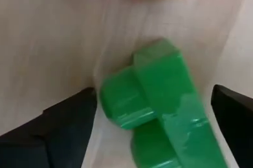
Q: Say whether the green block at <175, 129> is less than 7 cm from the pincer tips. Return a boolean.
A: True
